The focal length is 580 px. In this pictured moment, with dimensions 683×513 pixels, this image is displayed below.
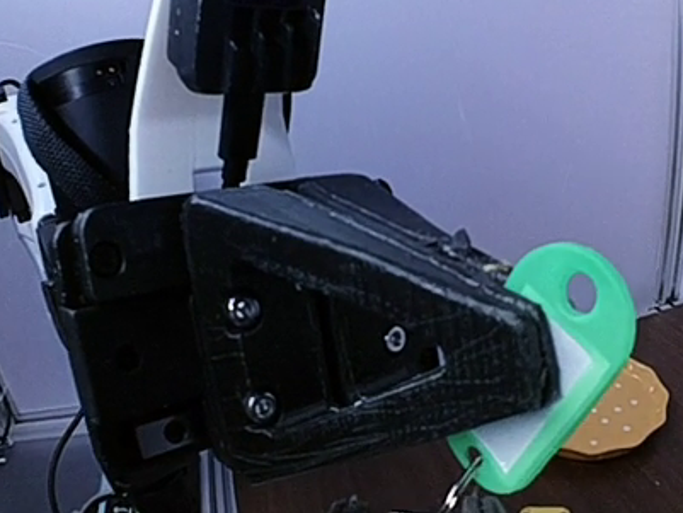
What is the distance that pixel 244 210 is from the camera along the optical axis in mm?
112

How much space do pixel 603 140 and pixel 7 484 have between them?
889 millimetres

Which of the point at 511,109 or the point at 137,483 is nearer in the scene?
the point at 137,483

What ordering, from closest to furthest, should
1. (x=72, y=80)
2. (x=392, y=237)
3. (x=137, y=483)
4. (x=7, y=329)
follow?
(x=392, y=237), (x=137, y=483), (x=72, y=80), (x=7, y=329)

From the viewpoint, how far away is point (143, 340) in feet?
0.406

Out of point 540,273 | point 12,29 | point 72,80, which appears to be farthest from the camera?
point 12,29

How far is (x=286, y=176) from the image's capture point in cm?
16.7

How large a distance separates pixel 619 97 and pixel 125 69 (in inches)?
27.59

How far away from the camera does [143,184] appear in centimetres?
14.8

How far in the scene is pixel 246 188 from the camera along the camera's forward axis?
0.407 feet

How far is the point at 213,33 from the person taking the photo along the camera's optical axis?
0.123 meters

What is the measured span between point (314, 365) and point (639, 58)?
757 mm

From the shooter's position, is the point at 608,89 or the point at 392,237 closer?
the point at 392,237

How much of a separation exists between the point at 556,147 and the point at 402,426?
695 mm

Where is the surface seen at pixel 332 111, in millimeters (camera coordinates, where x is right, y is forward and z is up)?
(-11, 639, 163)

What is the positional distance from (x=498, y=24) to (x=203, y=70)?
1.964 feet

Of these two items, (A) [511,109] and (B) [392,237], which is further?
(A) [511,109]

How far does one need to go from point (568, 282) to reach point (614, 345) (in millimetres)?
12

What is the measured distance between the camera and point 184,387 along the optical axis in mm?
131

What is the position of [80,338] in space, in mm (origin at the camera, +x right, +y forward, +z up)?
(-56, 116, -18)

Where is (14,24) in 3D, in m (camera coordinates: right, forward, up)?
(-0.362, 0.526, 0.240)

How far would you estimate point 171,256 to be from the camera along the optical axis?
121 millimetres

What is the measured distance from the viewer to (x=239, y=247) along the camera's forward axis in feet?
0.367
